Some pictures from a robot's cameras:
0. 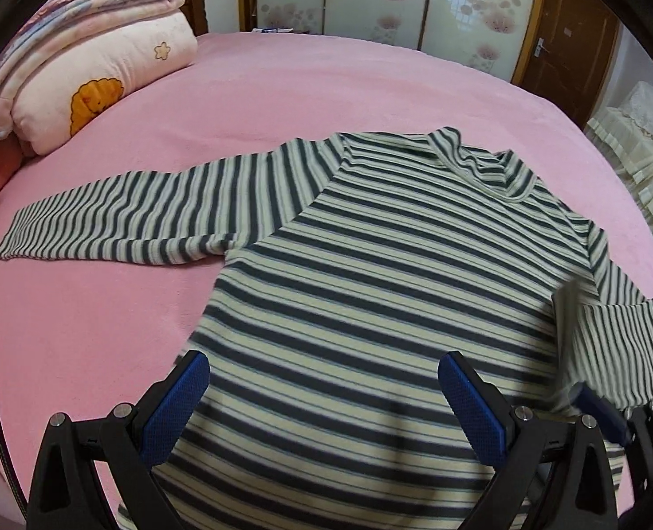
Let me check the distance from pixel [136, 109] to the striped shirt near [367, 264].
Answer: 56.8 cm
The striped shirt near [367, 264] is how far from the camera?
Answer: 18.5 cm
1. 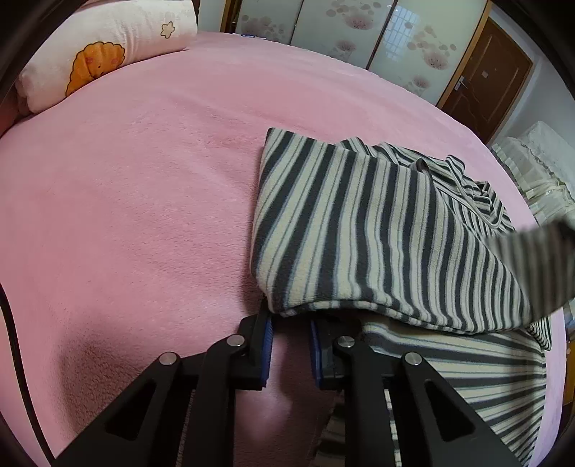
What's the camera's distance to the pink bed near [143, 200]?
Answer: 11.7 cm
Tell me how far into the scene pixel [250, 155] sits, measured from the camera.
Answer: 16.5 cm
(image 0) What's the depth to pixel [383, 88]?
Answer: 44.4 cm
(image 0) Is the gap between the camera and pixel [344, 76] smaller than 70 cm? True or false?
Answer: true
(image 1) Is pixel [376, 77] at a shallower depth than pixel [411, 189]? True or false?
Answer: false
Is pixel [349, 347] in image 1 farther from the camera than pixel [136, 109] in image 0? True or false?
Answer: false
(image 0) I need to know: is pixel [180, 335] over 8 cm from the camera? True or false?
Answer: true
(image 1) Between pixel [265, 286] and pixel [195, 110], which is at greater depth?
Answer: pixel [195, 110]
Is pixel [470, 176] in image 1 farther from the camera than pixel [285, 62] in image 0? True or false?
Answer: false
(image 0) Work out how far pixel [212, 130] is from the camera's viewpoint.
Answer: 30.9 cm
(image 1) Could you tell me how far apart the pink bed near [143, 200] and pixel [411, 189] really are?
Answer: 17.9 cm
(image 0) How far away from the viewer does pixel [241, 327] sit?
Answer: 15.4 cm
